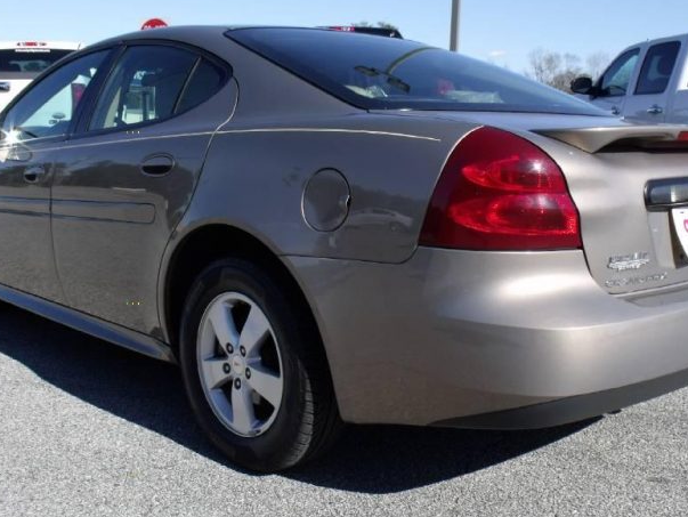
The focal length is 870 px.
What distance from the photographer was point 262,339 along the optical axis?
9.27 feet

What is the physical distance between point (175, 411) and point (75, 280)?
703 millimetres

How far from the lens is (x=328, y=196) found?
101 inches

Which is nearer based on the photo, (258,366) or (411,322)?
(411,322)

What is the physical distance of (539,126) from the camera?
2546 mm

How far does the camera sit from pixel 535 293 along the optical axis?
2.29m

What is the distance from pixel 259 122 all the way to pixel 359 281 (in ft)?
2.54

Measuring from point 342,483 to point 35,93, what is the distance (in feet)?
9.03

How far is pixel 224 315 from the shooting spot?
2958 millimetres

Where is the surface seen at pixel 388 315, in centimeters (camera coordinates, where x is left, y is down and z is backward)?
(-12, 16, -241)

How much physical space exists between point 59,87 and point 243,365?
6.94 feet

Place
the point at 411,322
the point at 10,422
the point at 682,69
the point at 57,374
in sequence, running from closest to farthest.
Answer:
the point at 411,322, the point at 10,422, the point at 57,374, the point at 682,69

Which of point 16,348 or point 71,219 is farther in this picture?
point 16,348

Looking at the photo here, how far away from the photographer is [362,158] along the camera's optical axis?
251 cm

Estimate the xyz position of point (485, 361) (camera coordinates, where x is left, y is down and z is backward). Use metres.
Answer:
(-0.37, 0.27, -2.29)

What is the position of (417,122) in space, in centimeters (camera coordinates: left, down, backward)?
(-21, -39, -251)

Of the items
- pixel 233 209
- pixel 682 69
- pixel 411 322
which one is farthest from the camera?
pixel 682 69

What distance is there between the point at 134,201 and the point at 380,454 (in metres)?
1.30

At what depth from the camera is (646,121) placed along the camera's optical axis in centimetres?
297

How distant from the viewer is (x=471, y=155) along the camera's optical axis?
7.68ft

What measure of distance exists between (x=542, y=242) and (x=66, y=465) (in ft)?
5.83

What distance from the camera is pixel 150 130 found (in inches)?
132
